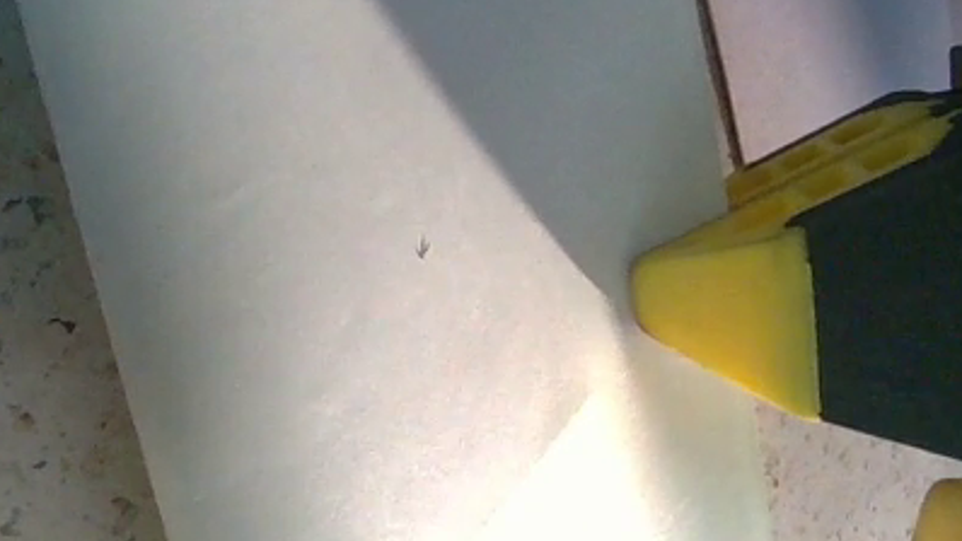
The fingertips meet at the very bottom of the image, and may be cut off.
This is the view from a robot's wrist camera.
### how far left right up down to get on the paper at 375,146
Left: 0.011 m, up: 0.011 m.

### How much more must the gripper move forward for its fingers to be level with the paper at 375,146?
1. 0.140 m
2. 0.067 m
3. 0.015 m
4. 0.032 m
2.

